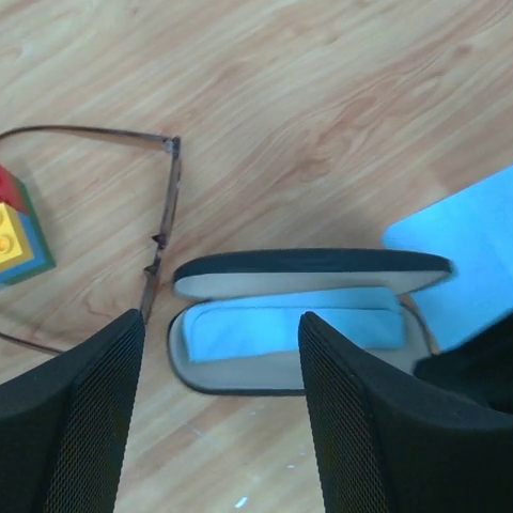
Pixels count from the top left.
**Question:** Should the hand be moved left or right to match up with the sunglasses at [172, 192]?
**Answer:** Left.

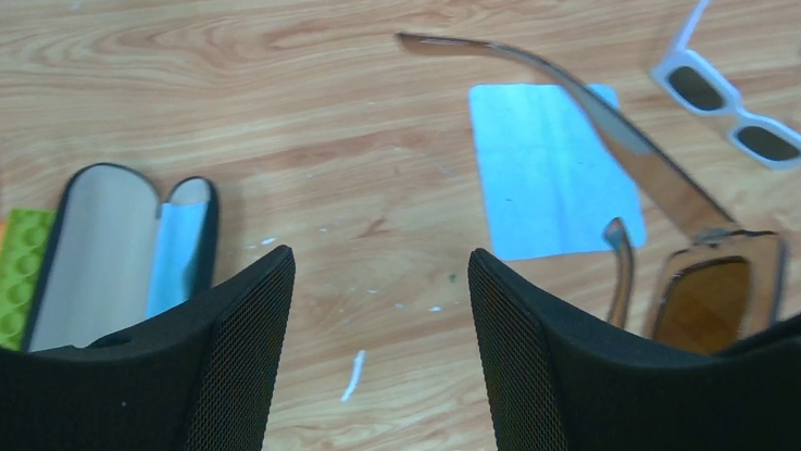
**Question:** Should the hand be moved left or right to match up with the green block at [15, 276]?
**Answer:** Left.

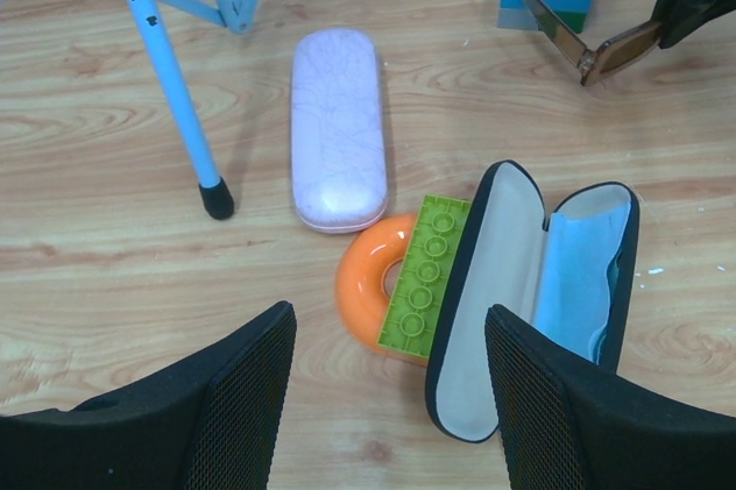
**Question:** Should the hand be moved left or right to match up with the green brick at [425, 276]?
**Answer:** Right.

